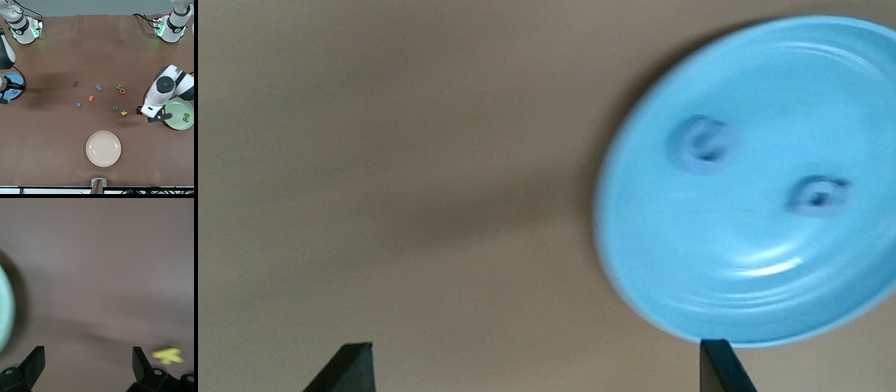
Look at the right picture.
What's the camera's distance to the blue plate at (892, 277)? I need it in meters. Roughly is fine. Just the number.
0.32
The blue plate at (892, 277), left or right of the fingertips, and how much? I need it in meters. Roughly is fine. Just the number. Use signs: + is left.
-0.20
